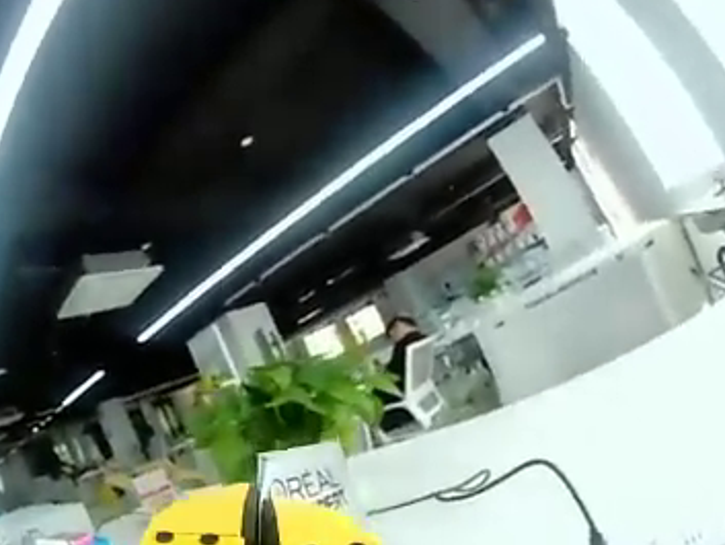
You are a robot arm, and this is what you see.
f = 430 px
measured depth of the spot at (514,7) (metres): 2.90
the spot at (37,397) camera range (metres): 4.49
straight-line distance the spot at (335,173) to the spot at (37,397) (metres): 4.87
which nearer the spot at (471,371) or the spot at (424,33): spot at (424,33)
